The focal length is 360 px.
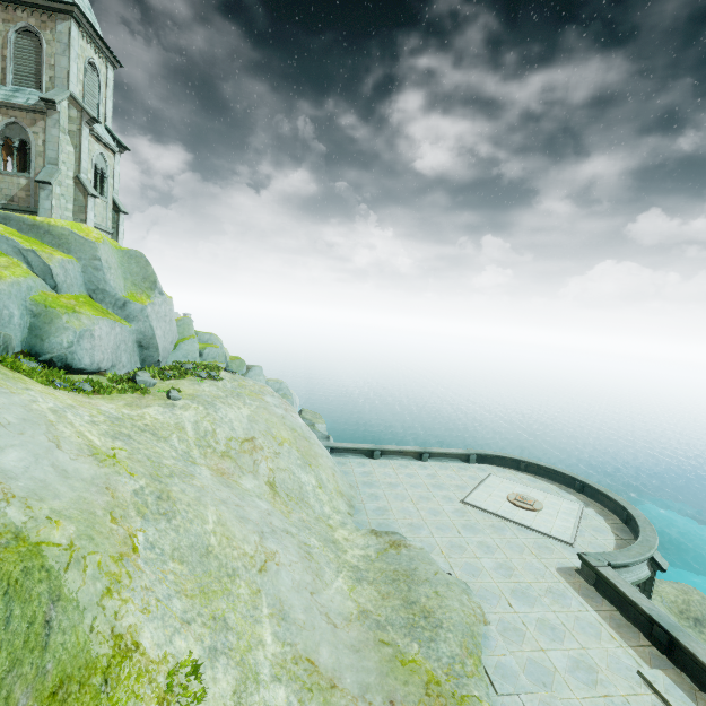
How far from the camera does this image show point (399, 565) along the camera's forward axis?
1452 cm

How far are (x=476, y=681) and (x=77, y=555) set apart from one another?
1076 cm

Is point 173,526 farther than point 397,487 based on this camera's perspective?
No

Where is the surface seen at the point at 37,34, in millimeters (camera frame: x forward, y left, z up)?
(22297, 19524, 19721)

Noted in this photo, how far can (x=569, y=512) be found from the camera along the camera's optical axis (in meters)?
21.1

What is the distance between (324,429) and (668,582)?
90.9 feet

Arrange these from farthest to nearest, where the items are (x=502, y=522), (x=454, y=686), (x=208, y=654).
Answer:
(x=502, y=522)
(x=454, y=686)
(x=208, y=654)

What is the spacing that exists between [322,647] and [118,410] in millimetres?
11123

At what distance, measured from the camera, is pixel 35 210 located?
2258 cm

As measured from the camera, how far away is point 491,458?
90.5ft

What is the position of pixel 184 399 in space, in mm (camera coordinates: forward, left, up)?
(17237, 8029, -2203)

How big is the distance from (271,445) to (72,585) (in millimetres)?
11048

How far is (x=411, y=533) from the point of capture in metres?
17.5

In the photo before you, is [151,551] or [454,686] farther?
[454,686]

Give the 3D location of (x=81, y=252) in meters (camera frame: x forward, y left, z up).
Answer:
(18.35, 13.78, 5.11)

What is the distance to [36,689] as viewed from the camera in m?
6.16

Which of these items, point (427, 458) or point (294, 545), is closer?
point (294, 545)

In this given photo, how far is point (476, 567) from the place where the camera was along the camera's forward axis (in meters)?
15.5

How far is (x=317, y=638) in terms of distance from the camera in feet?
33.8

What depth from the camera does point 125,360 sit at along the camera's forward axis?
63.2 feet

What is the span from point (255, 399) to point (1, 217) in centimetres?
1528

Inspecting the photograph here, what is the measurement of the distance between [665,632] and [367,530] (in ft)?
36.3

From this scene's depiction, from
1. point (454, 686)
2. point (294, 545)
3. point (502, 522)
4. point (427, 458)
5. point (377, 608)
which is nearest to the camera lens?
point (454, 686)
